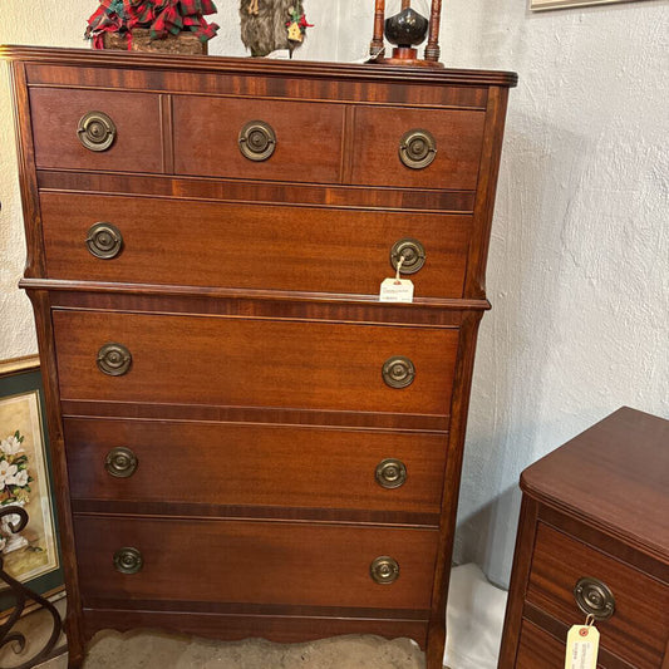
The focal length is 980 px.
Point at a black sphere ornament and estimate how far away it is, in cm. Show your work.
Location: (407, 28)
Opposite edges: (385, 33), (428, 24)
Size in the image = sqrt((428 - 385)^2 + (33 - 24)^2) = 44 px
Actual size: about 8.5 cm
Depth = focal length * actual size / size in the image = 980 * 8.5 / 44 = 189.3 cm
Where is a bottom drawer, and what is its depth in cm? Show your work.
Location: (250, 564)
Opposite edges: (77, 556), (433, 569)
Size in the image = sqrt((433 - 77)^2 + (569 - 556)^2) = 356 px
Actual size: about 77.1 cm
Depth = focal length * actual size / size in the image = 980 * 77.1 / 356 = 212.2 cm
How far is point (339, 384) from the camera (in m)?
1.988
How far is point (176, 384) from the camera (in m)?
1.988
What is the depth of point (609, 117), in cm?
212.7
